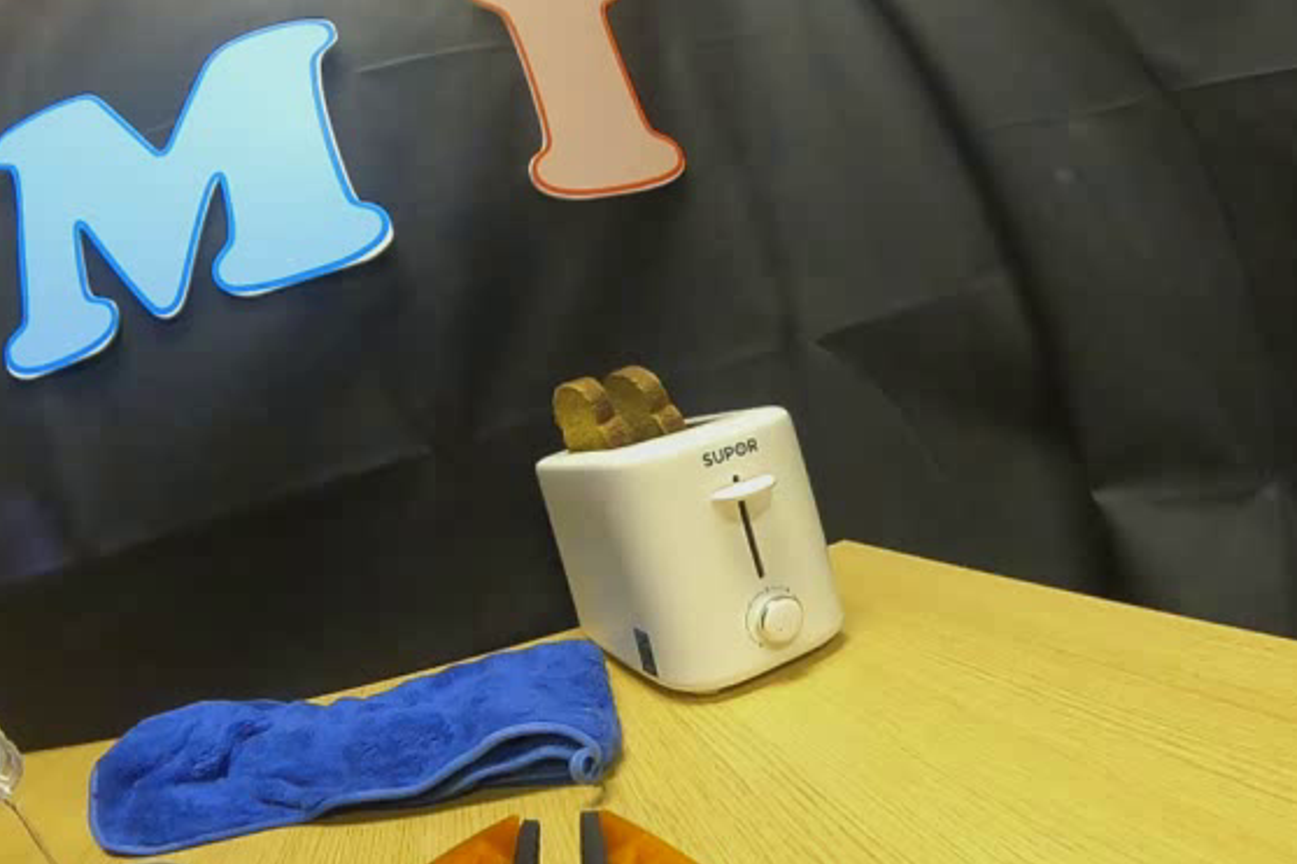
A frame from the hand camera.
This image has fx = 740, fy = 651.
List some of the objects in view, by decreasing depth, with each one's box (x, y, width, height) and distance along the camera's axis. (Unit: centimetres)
- white toaster: [536, 408, 307, 284], 39.3 cm
- blue towel: [88, 640, 531, 215], 36.3 cm

